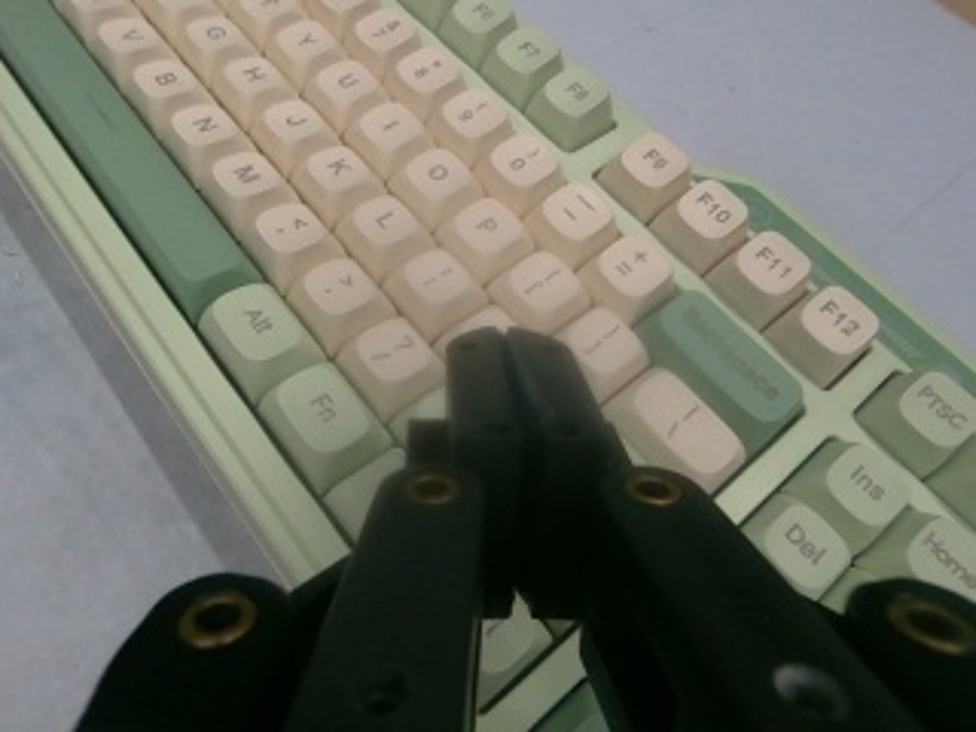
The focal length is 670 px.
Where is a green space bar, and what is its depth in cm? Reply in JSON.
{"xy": [190, 251], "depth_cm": 14.1}
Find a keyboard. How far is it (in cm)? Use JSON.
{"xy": [343, 181], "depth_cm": 15.5}
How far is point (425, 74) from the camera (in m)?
0.172
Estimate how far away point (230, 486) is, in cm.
12.9
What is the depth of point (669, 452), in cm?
13.2
